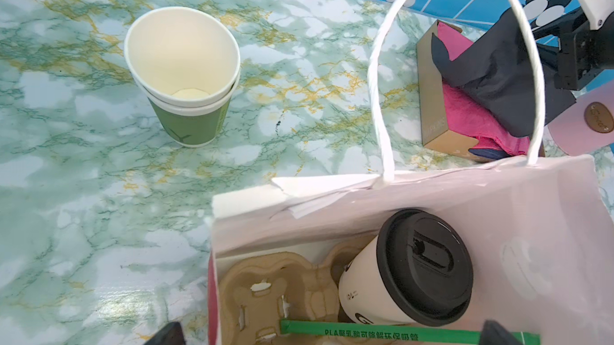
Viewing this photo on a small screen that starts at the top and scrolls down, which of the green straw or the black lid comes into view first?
The black lid.
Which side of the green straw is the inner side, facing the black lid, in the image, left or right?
Right.
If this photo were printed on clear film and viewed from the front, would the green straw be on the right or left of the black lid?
Left.
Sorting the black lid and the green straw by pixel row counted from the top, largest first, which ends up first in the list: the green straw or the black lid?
The green straw.
